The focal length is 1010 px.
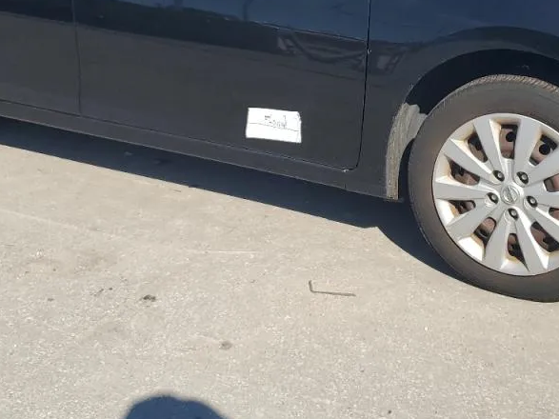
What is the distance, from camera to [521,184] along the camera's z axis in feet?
10.9

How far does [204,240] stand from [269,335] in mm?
820

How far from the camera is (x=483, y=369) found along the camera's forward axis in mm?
3070

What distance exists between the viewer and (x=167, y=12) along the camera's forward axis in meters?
3.84

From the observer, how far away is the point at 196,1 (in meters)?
3.75

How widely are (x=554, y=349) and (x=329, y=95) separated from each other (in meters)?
1.16

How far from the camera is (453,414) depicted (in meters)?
2.85

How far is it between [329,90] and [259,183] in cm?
111

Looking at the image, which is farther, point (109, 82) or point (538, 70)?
point (109, 82)

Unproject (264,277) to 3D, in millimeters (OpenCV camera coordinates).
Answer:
(-53, 242, 3674)

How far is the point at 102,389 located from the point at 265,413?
0.49 meters

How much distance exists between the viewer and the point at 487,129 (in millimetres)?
3325

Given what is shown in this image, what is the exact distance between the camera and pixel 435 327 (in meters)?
3.31

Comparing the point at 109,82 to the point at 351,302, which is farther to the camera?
the point at 109,82

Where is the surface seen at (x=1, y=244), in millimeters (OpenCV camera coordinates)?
(-1075, 130, 4012)

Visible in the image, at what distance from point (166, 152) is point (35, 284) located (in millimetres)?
1548

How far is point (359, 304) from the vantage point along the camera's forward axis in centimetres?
348

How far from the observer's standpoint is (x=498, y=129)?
3319 millimetres

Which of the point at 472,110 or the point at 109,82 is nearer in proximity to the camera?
the point at 472,110

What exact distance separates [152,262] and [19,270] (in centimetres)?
48

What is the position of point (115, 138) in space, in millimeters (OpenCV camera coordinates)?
(-680, -297, 4236)
